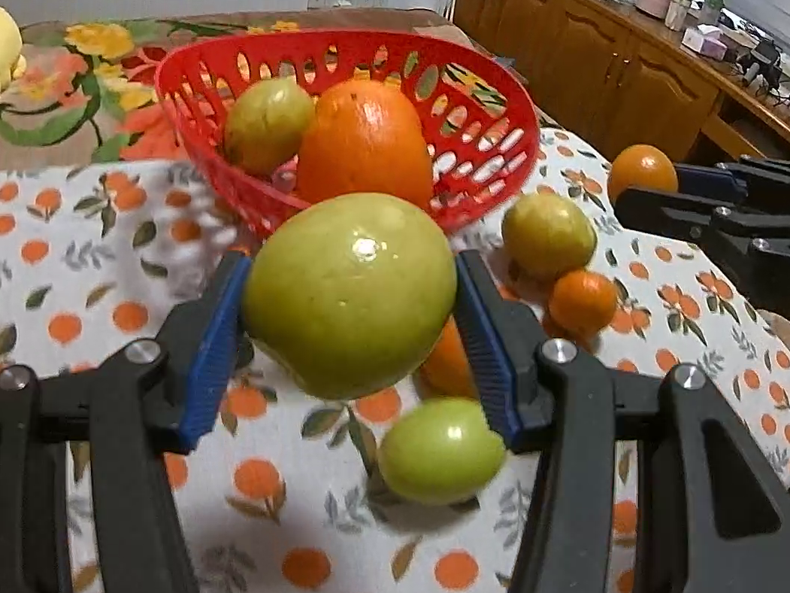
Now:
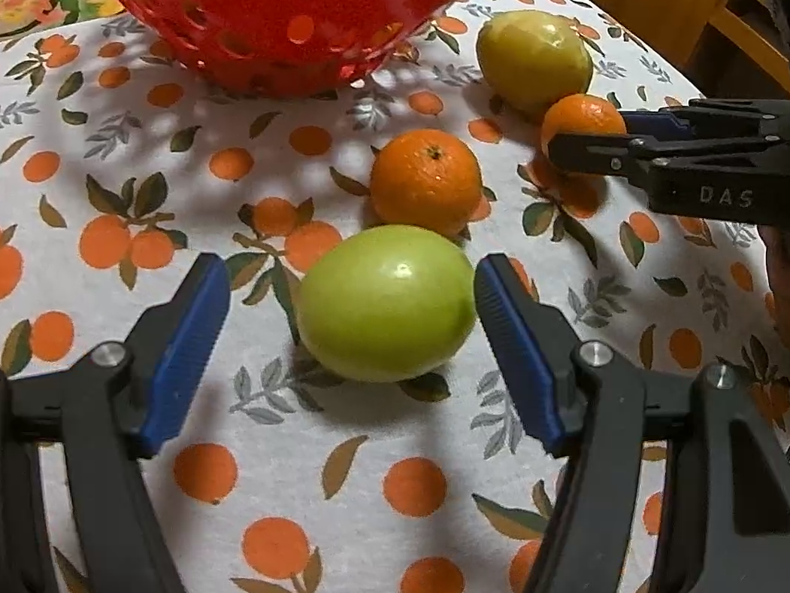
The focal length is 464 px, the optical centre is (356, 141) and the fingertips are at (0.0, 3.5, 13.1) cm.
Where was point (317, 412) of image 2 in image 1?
[387, 523]
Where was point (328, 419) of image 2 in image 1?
[394, 528]
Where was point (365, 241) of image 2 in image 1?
[426, 411]
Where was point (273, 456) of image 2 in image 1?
[357, 556]
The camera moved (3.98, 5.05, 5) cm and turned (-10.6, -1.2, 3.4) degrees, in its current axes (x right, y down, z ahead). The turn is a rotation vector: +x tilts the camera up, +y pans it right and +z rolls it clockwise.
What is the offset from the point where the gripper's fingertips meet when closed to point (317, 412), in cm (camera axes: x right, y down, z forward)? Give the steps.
In image 1: (387, 523)
Lens distortion: too large to triangulate
Depth by eye ≈ 13.6 cm
Right of the camera ≈ -1.3 cm
Down from the camera ≈ 9.1 cm
From the fingertips = (right, down, depth) − fingertips = (-1.3, 9.1, 13.6) − (0.0, 3.5, 13.1) = (-1.3, 5.6, 0.5) cm
Between the fingers? no
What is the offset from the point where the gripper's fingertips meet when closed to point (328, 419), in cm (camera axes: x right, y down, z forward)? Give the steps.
In image 1: (394, 528)
Lens distortion: too large to triangulate
Depth by eye ≈ 13.4 cm
Right of the camera ≈ -1.0 cm
Down from the camera ≈ 9.2 cm
From the fingertips = (right, down, depth) − fingertips = (-1.0, 9.2, 13.4) − (0.0, 3.5, 13.1) = (-1.0, 5.7, 0.3) cm
Between the fingers? no
